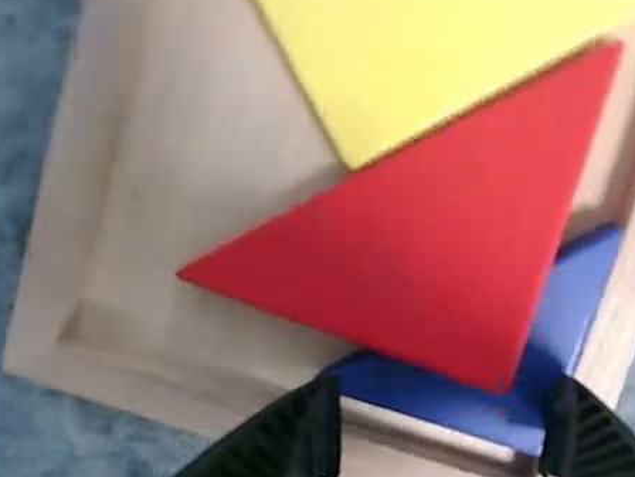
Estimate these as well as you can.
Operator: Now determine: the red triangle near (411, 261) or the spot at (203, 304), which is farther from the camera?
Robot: The spot at (203, 304).
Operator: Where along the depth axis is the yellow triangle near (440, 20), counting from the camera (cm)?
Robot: 12.0 centimetres.
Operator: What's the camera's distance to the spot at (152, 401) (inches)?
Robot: 5.4 inches.
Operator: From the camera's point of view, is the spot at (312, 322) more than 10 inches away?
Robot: No.
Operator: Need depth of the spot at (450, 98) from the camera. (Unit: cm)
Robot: 12.0 centimetres.
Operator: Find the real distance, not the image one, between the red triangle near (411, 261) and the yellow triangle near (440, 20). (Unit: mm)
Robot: 45 millimetres.
